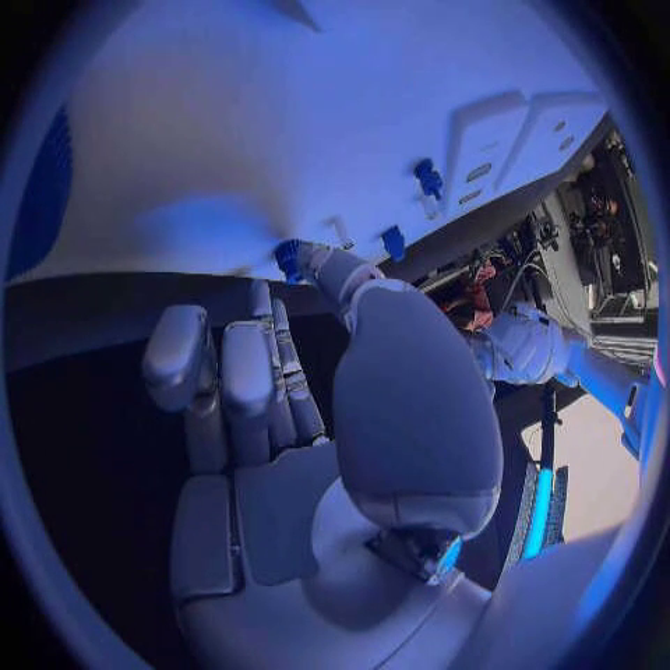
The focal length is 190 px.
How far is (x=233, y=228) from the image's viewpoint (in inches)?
3.47

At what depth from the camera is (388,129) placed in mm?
65

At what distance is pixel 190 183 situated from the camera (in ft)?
0.172

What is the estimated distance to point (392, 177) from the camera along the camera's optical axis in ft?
0.329

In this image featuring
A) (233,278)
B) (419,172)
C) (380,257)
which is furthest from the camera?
(380,257)

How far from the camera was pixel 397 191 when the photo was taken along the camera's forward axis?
11.5 cm

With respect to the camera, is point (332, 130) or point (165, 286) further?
point (165, 286)

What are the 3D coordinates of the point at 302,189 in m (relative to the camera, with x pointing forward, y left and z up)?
(0.085, 0.014, 0.060)

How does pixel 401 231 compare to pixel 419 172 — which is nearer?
pixel 419 172

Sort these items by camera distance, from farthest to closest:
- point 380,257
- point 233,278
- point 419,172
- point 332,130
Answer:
point 380,257, point 233,278, point 419,172, point 332,130

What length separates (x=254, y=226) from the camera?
0.095 metres

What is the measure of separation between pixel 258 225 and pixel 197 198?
0.128ft

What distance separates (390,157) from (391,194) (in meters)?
0.036

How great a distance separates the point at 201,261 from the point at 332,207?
3.40 inches

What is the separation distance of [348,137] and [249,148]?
4.2cm

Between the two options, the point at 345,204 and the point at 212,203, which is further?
the point at 345,204

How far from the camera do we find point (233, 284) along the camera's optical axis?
142 mm

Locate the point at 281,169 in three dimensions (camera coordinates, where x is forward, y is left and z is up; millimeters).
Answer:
(69, 21, 58)

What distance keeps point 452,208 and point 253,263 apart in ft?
0.633

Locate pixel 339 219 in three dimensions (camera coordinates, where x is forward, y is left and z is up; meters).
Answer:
(0.125, -0.007, 0.066)

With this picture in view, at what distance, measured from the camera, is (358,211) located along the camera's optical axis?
123mm

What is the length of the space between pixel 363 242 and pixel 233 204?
127 millimetres

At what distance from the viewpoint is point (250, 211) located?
0.274ft
